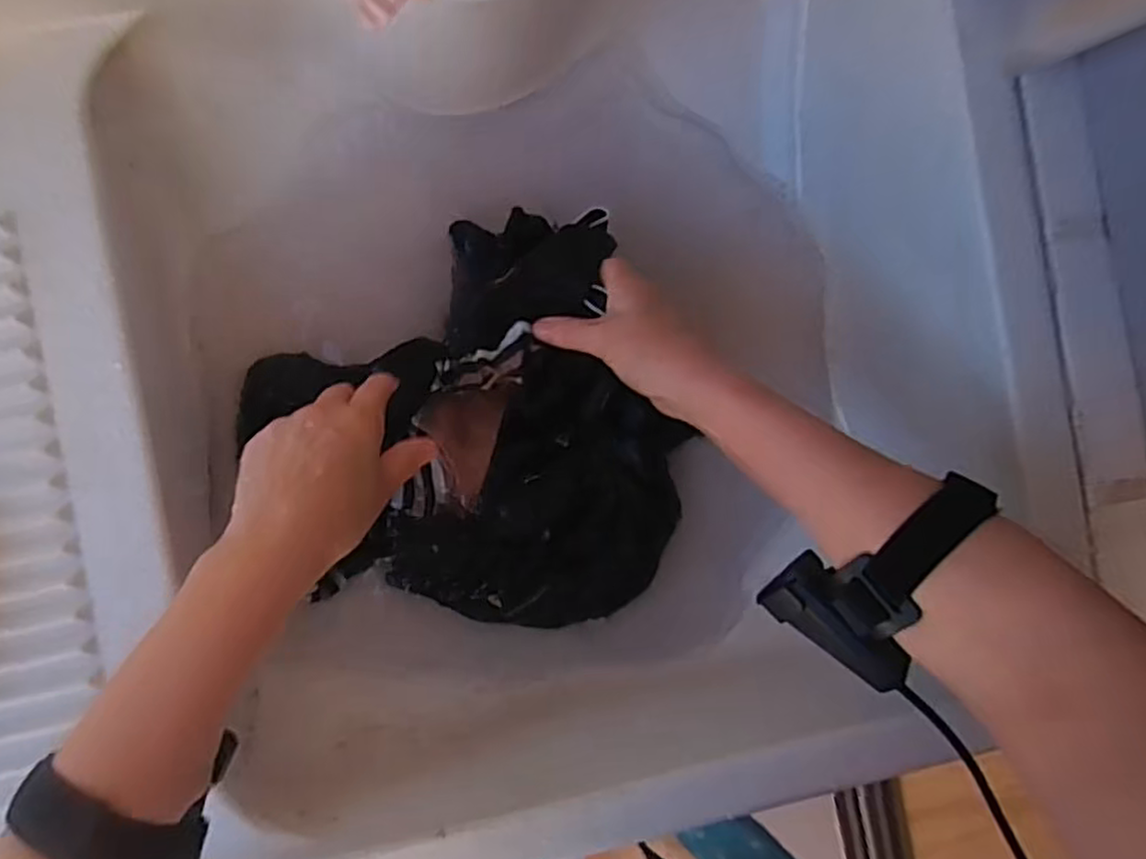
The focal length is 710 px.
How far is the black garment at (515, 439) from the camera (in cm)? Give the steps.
Endpoints: (235, 433), (698, 433)
Real span ≈ 33.0 cm
Apparent span = 698 − 235 = 463 px
Depth = focal length × real span ÷ apparent span = 710 × 33.0 ÷ 463 = 50.6 cm
